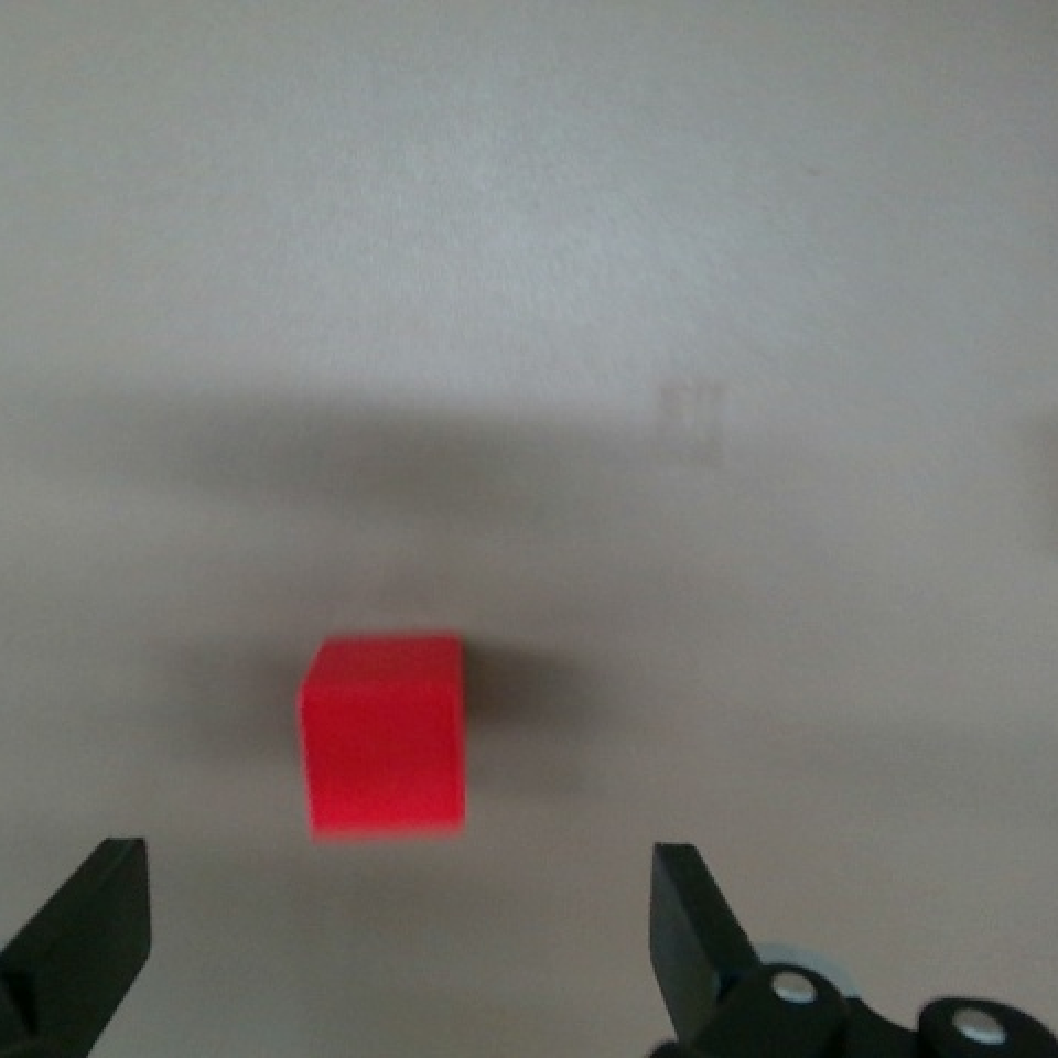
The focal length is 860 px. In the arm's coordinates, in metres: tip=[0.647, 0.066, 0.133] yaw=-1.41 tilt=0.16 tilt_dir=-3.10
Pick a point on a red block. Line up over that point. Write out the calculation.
Red block: at (384, 695)
Spot straight below the gripper: (426, 675)
Gap right in the picture ≈ -0.012 m
Gap up in the picture ≈ -0.003 m
Picture right, in the arm's axes = (cos(yaw), sin(yaw)) = (cos(-1.41), sin(-1.41)) = (0.160, -0.987)
Picture up, in the arm's axes = (-sin(yaw), cos(yaw)) = (0.987, 0.160)
Move = gap right * picture right + gap up * picture up = -0.012 * (0.160, -0.987) + (-0.003) * (0.987, 0.160) = (-0.005, 0.011) m
New position = tip + move = (0.647, 0.066) + (-0.005, 0.011) = (0.642, 0.077) m
Distance to move = sqrt((-0.005)^2 + 0.011^2) = 0.012 m
Lined up already (within 0.02 m)? 0.012 < 0.02, so yes
